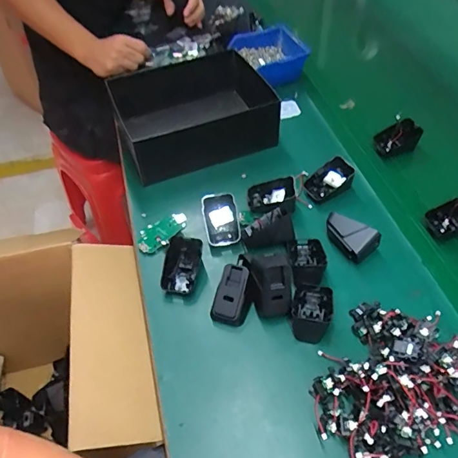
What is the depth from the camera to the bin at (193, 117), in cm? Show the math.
Edges: (120, 133), (271, 87)
Actual size across the view ≈ 26.2 cm
Size in the image = √((271 − 120)² + (133 − 87)²) = 158 px
Focal length ≈ 430 px
Distance from the camera = focal length × actual size ÷ size in the image = 430 × 26.2 ÷ 158 = 71.3 cm
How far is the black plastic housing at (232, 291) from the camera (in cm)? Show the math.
Edges: (242, 265), (225, 324)
Actual size across the view ≈ 7.3 cm
Size in the image = √((242 − 225)² + (324 − 265)²) = 61 px
Distance from the camera = focal length × actual size ÷ size in the image = 430 × 7.3 ÷ 61 = 51.5 cm
